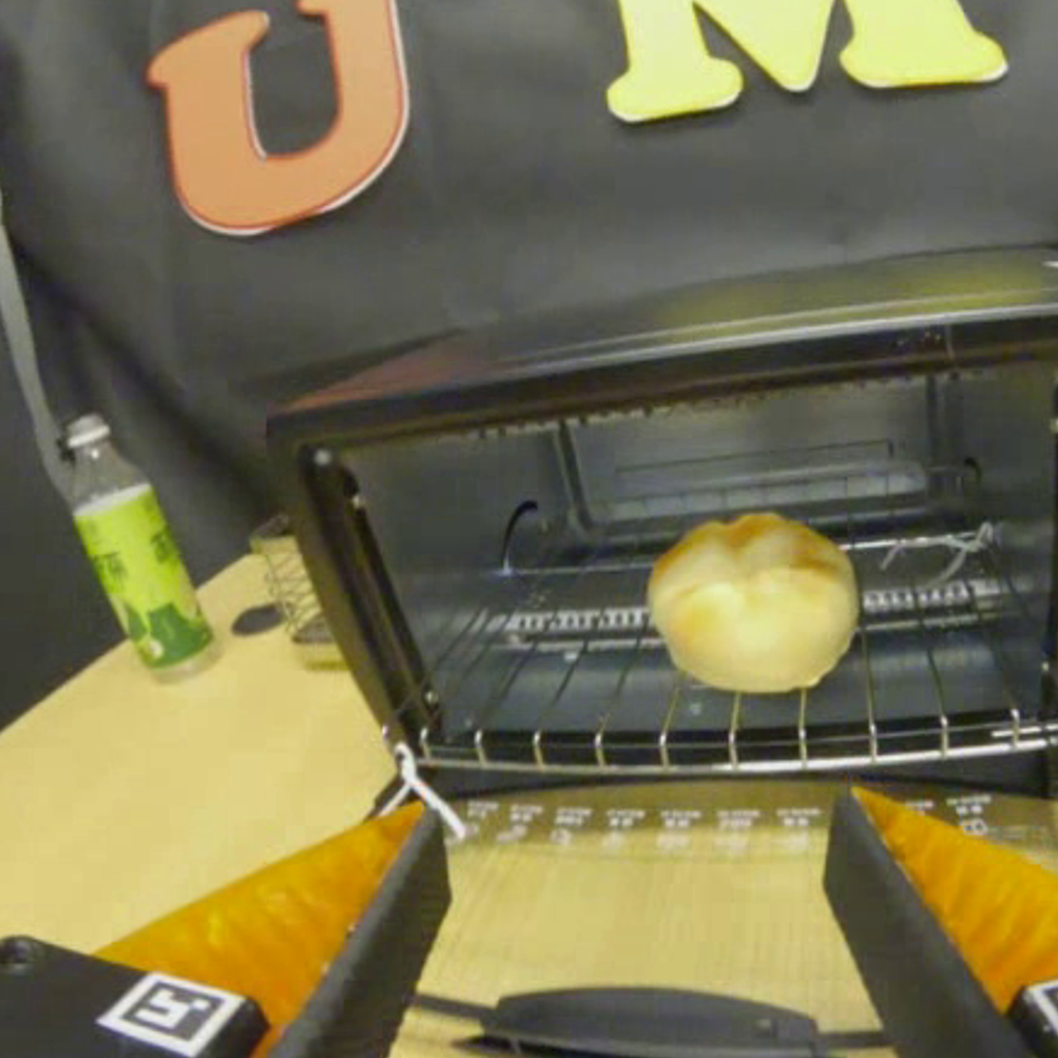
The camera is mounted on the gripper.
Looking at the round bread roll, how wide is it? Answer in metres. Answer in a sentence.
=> To fit around the round bread roll, the fingers should spread 0.063 meters.
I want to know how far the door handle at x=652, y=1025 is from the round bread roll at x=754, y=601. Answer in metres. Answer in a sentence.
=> A string stretched from the door handle to the round bread roll would measure 0.134 meters.
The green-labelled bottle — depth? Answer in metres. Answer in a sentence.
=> The distance between the lens and the green-labelled bottle is 0.435 meters.
